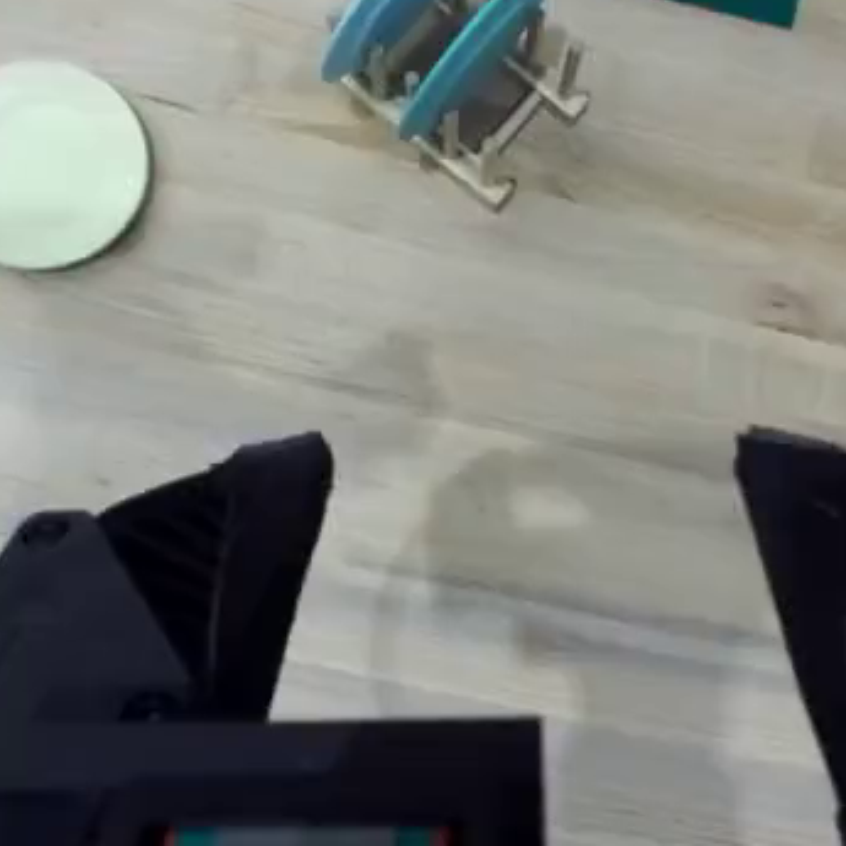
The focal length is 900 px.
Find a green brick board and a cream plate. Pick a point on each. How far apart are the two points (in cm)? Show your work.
Green brick board: at (749, 1), depth ≈ 52.8 cm
Cream plate: at (40, 163), depth ≈ 49.0 cm
Difference in the image plane ≈ 41.0 cm
Depth difference = 52.8 - 49.0 = 3.8 cm
Distance = √(difference in the image plane² + depth difference²) = √(41.0² + 3.8²) = 41.2 cm
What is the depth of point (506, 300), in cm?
50.5
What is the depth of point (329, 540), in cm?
48.6
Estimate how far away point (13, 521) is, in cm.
47.5
